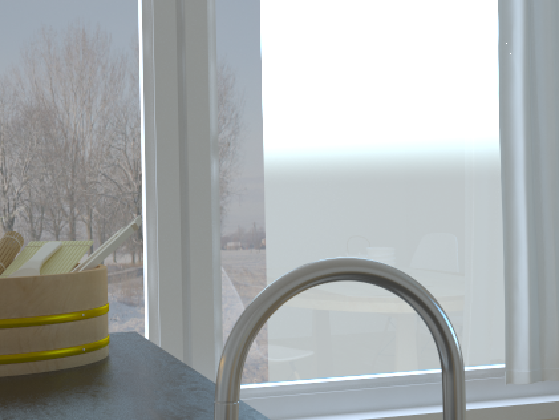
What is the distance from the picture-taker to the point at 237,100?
3.36 meters

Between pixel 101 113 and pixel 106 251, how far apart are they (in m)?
1.39

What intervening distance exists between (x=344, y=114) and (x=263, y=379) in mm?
803

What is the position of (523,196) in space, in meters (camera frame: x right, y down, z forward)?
(0.72, -0.04, 3.44)

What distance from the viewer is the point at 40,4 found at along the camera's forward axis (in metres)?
3.20

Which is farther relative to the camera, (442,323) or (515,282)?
(515,282)

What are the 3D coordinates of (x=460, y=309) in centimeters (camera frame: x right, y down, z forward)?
(55, 30, 357)

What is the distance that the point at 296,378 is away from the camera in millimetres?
3424

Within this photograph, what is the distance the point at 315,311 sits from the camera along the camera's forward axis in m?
3.44

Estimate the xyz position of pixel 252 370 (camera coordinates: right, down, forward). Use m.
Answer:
(-0.07, 0.46, 3.39)

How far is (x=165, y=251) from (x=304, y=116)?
0.57 m

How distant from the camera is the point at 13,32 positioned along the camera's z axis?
10.5 feet

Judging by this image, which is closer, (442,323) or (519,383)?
(442,323)

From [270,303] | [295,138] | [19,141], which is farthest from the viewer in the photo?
[295,138]

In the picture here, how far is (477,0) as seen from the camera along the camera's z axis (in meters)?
3.57

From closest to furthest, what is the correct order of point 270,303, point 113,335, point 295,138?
1. point 270,303
2. point 113,335
3. point 295,138

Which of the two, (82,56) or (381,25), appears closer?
(82,56)

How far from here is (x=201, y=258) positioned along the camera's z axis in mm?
3304

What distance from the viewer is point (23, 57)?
3.19 meters

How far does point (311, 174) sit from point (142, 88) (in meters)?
0.55

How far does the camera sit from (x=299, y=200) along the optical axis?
3.42 meters

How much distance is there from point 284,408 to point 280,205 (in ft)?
1.90

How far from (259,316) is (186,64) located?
2689 mm
